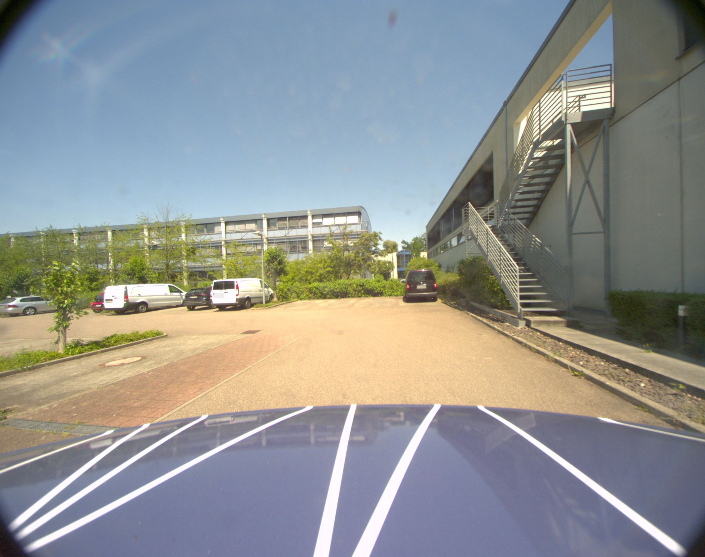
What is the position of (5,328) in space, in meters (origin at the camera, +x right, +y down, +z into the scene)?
(-18.85, 2.53, 13.37)

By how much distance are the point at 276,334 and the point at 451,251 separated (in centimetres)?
1999

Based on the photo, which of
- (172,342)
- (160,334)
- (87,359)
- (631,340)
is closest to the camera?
(631,340)

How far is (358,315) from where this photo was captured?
1137cm

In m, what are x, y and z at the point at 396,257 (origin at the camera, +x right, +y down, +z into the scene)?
(11.13, -6.18, 65.37)

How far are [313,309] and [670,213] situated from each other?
12833 millimetres

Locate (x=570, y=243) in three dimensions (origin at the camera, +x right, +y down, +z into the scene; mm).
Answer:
(6645, -1157, 7602)

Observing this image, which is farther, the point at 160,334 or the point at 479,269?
the point at 160,334

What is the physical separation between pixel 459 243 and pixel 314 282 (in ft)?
47.9

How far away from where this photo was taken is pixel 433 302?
45.1ft

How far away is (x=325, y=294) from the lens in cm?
1891

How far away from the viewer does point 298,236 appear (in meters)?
30.9

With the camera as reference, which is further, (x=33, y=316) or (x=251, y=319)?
(x=33, y=316)

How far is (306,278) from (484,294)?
14.4m

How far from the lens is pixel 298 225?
37.5 metres

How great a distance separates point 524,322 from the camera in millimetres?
6659

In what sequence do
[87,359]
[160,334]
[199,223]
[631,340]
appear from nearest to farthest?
1. [631,340]
2. [87,359]
3. [160,334]
4. [199,223]

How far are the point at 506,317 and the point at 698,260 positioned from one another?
12.1ft

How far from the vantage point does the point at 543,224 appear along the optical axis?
8.90 meters

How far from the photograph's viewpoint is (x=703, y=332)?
333 centimetres

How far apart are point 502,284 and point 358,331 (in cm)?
456

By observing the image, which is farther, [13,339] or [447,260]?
[447,260]

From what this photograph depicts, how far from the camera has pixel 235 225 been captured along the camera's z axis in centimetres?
3270
